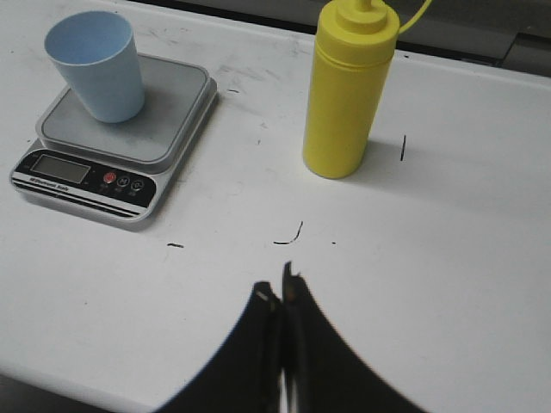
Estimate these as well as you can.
<question>Relative to the camera, is the point at (219, 49) nearer than the point at (128, 86)? Return a boolean.</question>
<answer>false</answer>
<question>Using depth, how far is the point at (147, 130) from the point at (128, 86) (cm)? Digits only.</question>
<answer>4.7</answer>
<question>please estimate depth for the point at (425, 232)
I need it in cm. Digits only.</question>
<answer>41.0</answer>
<question>What distance separates the point at (536, 204) from the camera (cm)? Digits only.</question>
<answer>43.0</answer>
<question>Looking at this photo, what's the depth of the point at (298, 203) (cm)? Digits only.</question>
<answer>42.6</answer>
